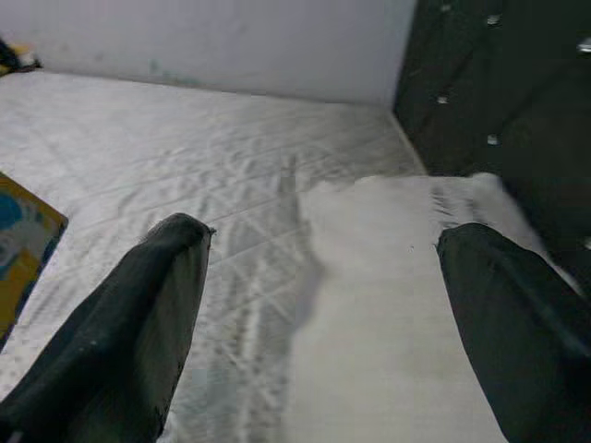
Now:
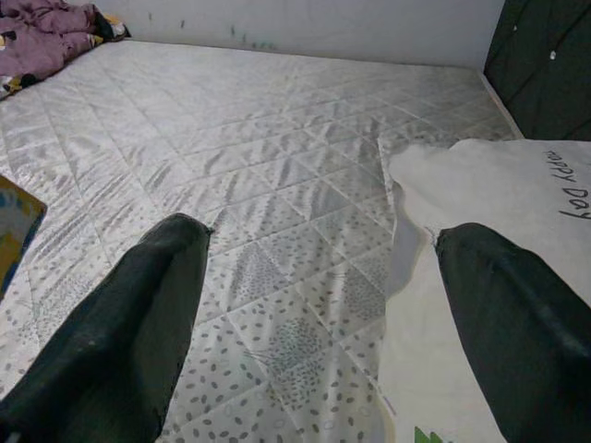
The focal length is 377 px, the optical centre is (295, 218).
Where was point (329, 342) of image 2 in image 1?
[242, 382]
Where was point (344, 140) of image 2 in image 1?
[264, 176]
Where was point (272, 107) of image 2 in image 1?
[193, 143]
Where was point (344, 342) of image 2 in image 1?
[258, 381]
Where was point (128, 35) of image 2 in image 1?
[39, 66]
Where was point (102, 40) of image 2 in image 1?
[8, 70]
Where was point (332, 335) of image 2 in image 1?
[246, 374]
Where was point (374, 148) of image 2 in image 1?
[292, 182]
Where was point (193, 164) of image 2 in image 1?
[106, 204]
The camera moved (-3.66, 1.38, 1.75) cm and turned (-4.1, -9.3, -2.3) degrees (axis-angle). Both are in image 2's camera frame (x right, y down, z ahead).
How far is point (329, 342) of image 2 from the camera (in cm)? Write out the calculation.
Same point in image 1: (242, 382)
Lens distortion: small
With the camera's turn undone = (242, 382) rotated by (4.1, 9.3, 2.3) degrees = (298, 348)
Parallax in x = 298 - 329 = -31 px
Pixels from centre = 298 - 295 = 3 px
Depth = (focal length · move right - pixels from centre · move ahead) / parallax = (377 · (-3.66) - 3 · 1.75) / (-31) = (-1379.82 - 5.25) / (-31) = -1385.07 / (-31) = 44.7 cm
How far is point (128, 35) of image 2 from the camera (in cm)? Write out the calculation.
Same point in image 1: (39, 66)
Lens distortion: small
With the camera's turn undone = (39, 66) rotated by (4.1, 9.3, 2.3) degrees = (120, 40)
Parallax in x = 120 - 128 = -8 px, too small to triangulate
Depth ≈ 142.7 cm
